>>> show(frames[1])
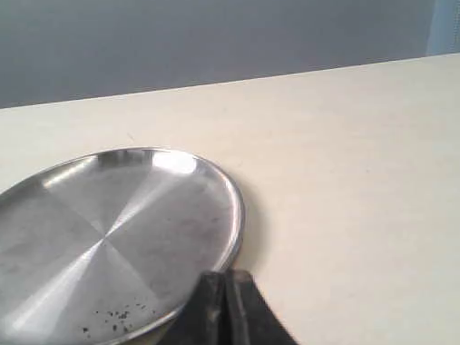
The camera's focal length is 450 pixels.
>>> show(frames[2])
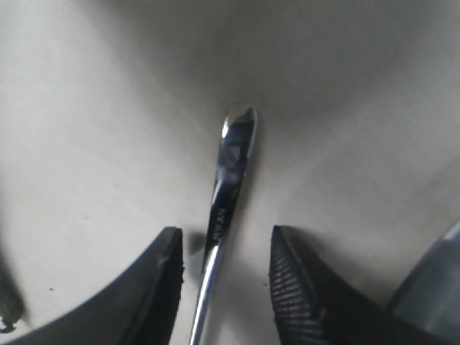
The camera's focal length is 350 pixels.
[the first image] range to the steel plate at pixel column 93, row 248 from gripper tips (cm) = 30.4
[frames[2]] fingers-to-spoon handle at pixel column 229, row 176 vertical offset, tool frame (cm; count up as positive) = +2.6
